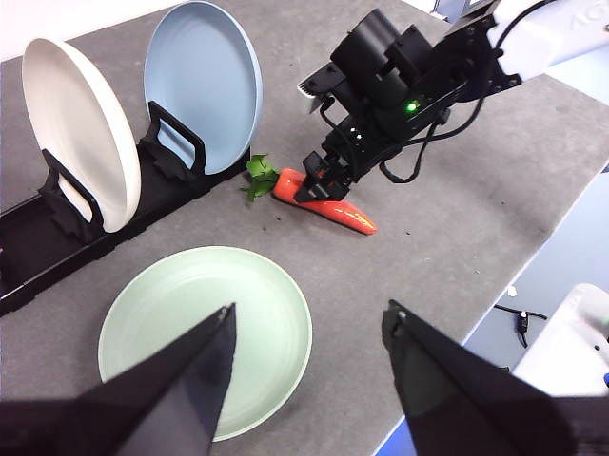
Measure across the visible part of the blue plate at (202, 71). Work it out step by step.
Actual size ≈ 17.8 cm
Edges: (159, 23), (252, 135)
Apparent size = √((252 − 159)² + (135 − 23)²) = 146 px
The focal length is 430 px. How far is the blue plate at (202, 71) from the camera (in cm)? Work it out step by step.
Depth = focal length × actual size ÷ apparent size = 430 × 17.8 ÷ 146 = 52.4 cm
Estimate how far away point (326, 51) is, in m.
0.782
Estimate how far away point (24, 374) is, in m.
0.405
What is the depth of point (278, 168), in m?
0.596
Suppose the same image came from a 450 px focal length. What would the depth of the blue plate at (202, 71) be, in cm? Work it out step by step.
Depth = focal length × actual size ÷ apparent size = 450 × 17.8 ÷ 146 = 54.9 cm
